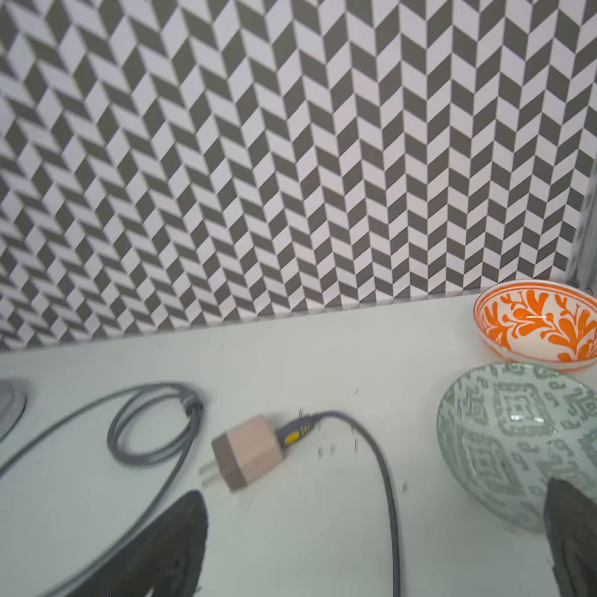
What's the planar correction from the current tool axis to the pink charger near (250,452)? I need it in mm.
left by 78, down by 129

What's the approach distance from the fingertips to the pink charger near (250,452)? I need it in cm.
13

